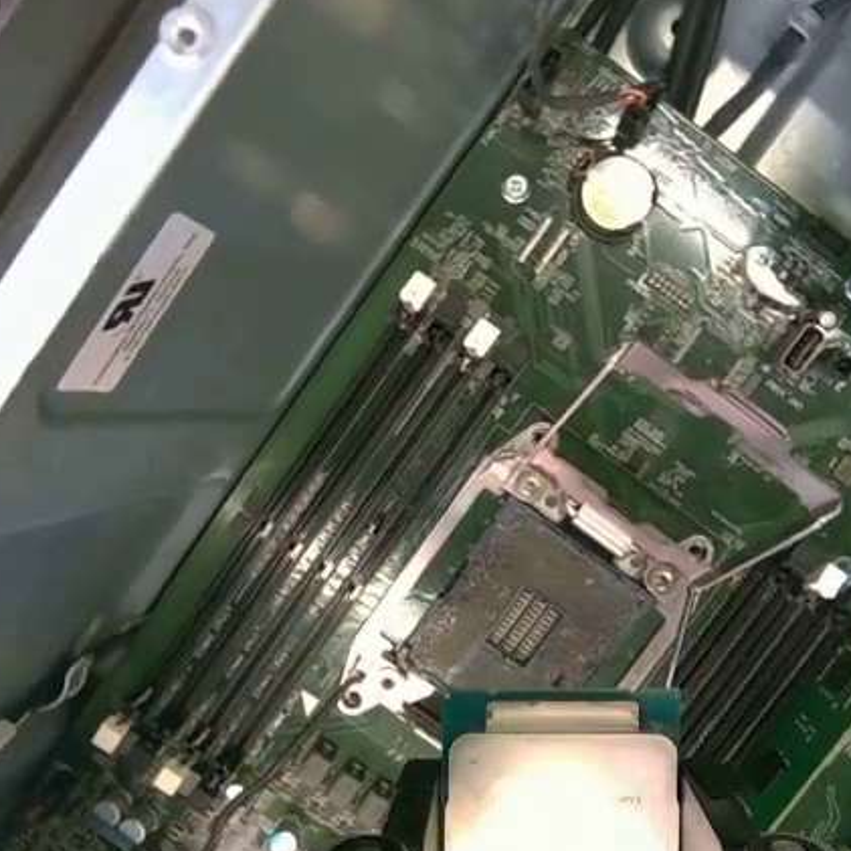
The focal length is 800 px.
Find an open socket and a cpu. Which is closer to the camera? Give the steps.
Open socket: pixel (528, 611), depth ≈ 23.4 cm
Cpu: pixel (556, 819), depth ≈ 15.0 cm
Comparison: 15.0 < 23.4
Closer to the camera: cpu
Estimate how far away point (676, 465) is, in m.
0.234
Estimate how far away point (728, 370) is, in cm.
23.2
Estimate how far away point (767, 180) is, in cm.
22.7
